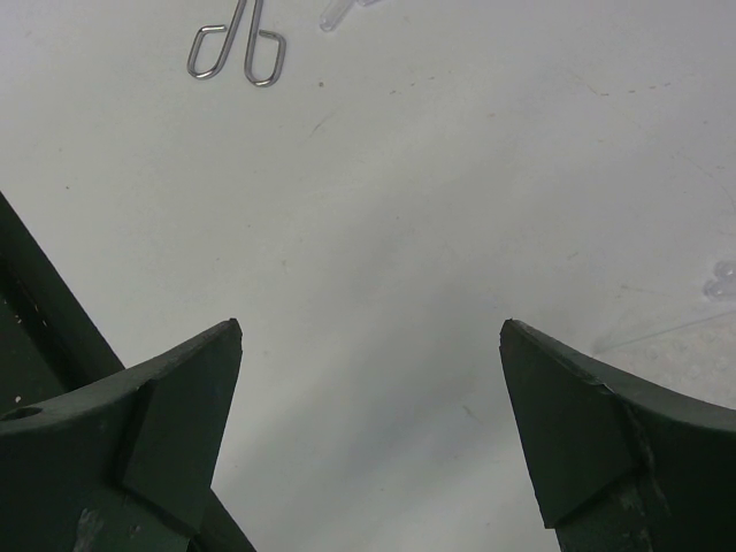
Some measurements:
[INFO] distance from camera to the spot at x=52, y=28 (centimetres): 38
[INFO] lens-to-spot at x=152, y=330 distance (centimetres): 32
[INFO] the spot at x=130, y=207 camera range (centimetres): 34
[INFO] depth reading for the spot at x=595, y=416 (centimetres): 9
